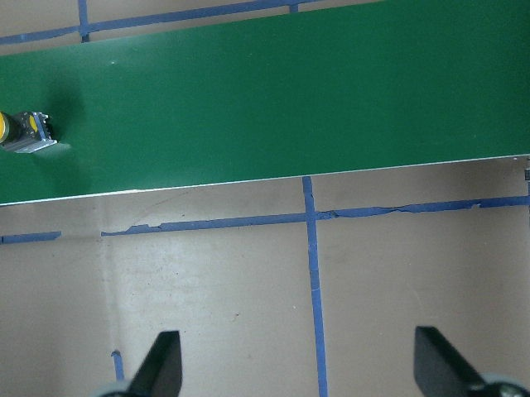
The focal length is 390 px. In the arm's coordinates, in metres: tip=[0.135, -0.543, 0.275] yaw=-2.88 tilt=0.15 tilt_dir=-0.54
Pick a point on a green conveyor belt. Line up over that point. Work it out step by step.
Green conveyor belt: pixel (391, 83)
Where the gripper would land: (303, 247)
Gap right in the image: about 0.084 m
Gap up in the image: about 0.160 m
Image right, in the arm's axes = (cos(yaw), sin(yaw)) = (cos(-2.88), sin(-2.88)) = (-0.966, -0.259)
Image up, in the arm's axes = (-sin(yaw), cos(yaw)) = (0.259, -0.966)
Move = gap right * image right + gap up * image up = 0.084 * (-0.966, -0.259) + 0.160 * (0.259, -0.966) = (-0.040, -0.176) m
New position = tip + move = (0.135, -0.543) + (-0.040, -0.176) = (0.095, -0.719) m
Length of the move = sqrt((-0.040)^2 + (-0.176)^2) = 0.180 m
Lined up before moving (within 0.02 m)? 0.180 >= 0.02, so no
